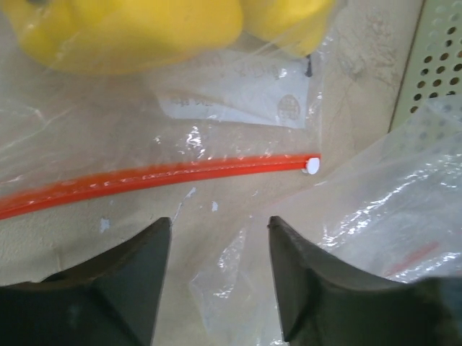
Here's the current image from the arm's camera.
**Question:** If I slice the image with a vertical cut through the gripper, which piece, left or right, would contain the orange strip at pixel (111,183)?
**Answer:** left

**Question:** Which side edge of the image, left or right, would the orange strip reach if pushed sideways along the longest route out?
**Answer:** right

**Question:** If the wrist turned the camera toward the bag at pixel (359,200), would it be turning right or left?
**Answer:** right

